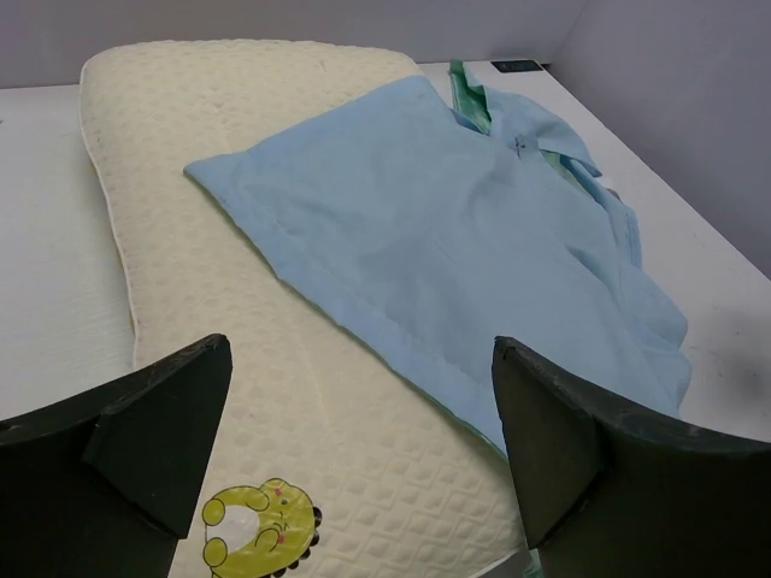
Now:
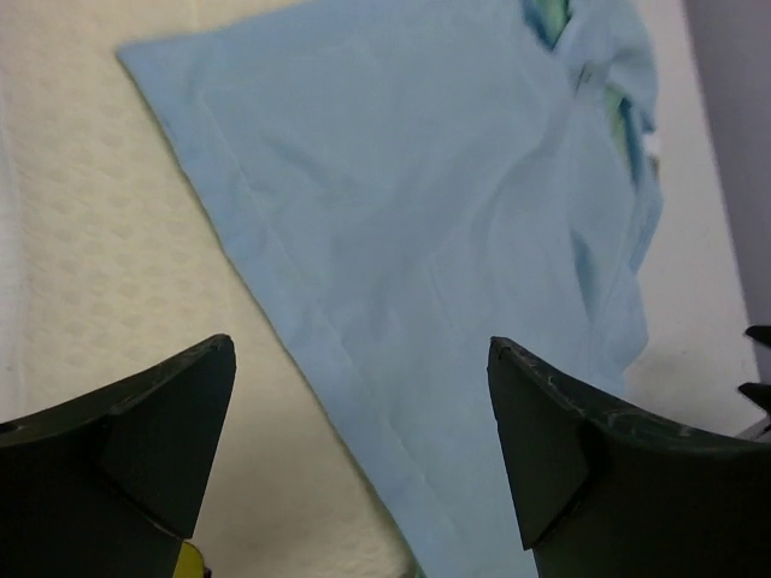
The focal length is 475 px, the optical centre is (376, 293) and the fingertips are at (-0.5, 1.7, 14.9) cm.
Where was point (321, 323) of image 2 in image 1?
[364, 307]
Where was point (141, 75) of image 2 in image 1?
[201, 176]
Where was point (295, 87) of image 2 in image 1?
[305, 169]
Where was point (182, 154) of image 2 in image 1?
[236, 216]
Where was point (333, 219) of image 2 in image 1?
[353, 241]
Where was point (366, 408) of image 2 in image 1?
[423, 354]
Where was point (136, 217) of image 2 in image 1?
[210, 259]
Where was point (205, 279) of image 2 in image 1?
[267, 294]
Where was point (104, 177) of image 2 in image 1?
[184, 240]
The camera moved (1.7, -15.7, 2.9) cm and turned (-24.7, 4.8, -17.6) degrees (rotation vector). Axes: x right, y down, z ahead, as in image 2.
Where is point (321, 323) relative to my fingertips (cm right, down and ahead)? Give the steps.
In image 1: (364, 307)
Lens distortion: small
Corrected for the turn = (364, 307) rotated by (24.7, -4.8, 17.6) degrees = (351, 83)
Disparity in y = 83 − 323 = -240 px
Pixels from centre = 83 − 293 = -210 px
Depth = (focal length × move down − pixels from centre × move ahead) ÷ disparity = (475 × (-15.7) − (-210) × 2.9) ÷ (-240) = (-7457.5 − (-609)) ÷ (-240) = -6848.5 ÷ (-240) = 28.5 cm
Right of the camera = (x − centre x) × depth ÷ focal length = (321 − 376) × 28.5 ÷ 475 = -3.3 cm
Down from the camera = (y − centre y) × depth ÷ focal length = (323 − 293) × 28.5 ÷ 475 = 1.8 cm
Offset = (right, down, depth) − fingertips = (-3.3, 1.8, 28.5) − (-0.5, 1.7, 14.9) = (-2.8, 0.1, 13.6) cm
Between the fingers? no
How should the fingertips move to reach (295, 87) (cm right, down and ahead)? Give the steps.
In image 1: (305, 169)
Lens distortion: small
Corrected for the turn = (305, 169) rotated by (24.7, -4.8, 17.6) degrees = (330, -127)
Disparity in y = -127 − 87 = -214 px
Pixels from centre = -127 − 293 = -420 px
Depth = (focal length × move down − pixels from centre × move ahead) ÷ disparity = (475 × (-15.7) − (-420) × 2.9) ÷ (-214) = (-7457.5 − (-1218)) ÷ (-214) = -6239.5 ÷ (-214) = 29.2 cm
Right of the camera = (x − centre x) × depth ÷ focal length = (295 − 376) × 29.2 ÷ 475 = -5.0 cm
Down from the camera = (y − centre y) × depth ÷ focal length = (87 − 293) × 29.2 ÷ 475 = -12.7 cm
Offset = (right, down, depth) − fingertips = (-5.0, -12.7, 29.2) − (-0.5, 1.7, 14.9) = (-4.5, -14.4, 14.3) cm
Between the fingers? no
